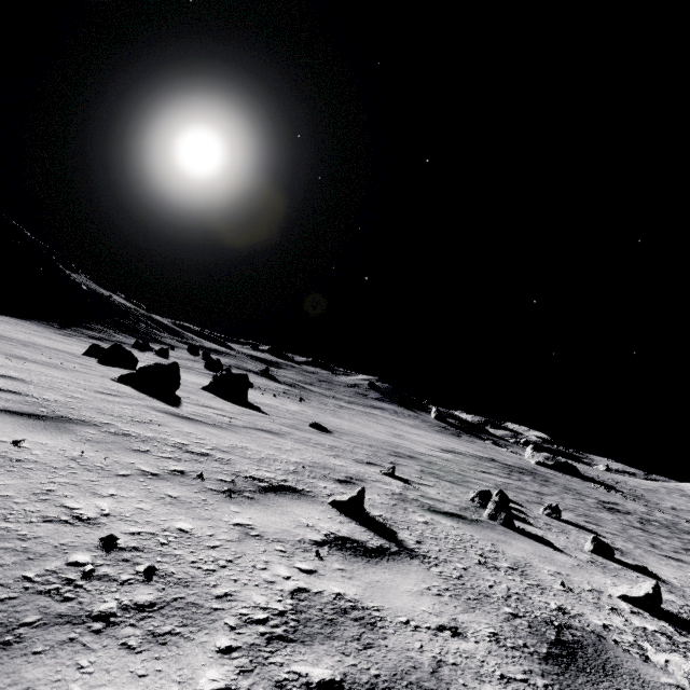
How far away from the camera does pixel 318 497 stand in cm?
312

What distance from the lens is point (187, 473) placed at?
267cm

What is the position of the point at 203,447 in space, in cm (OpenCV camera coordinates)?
(-153, 111, 371)

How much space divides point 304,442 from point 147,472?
4.63 metres

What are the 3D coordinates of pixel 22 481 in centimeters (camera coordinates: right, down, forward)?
(-164, 69, 175)

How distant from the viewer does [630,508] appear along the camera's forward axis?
2202 centimetres

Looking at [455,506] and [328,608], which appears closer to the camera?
[328,608]

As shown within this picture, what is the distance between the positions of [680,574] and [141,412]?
8.01m

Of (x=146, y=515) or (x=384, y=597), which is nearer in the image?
(x=384, y=597)

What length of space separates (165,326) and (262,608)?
238 feet

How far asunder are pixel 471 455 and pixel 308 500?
82.9 ft

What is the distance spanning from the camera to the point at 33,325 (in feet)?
100

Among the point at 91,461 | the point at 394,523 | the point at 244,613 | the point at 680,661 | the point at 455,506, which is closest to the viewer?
the point at 244,613

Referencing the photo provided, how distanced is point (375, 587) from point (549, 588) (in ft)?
5.41

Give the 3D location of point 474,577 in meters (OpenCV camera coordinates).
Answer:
(0.86, 1.54, 2.29)

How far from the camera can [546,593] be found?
2.39m

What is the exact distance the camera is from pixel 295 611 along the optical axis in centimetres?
134

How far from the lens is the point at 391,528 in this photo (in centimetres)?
284

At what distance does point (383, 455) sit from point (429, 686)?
27.8 ft

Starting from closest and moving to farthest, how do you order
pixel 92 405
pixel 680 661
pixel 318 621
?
pixel 318 621, pixel 680 661, pixel 92 405

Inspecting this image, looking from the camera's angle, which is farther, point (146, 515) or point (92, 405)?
point (92, 405)

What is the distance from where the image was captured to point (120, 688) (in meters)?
0.84

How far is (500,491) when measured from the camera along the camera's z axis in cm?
769
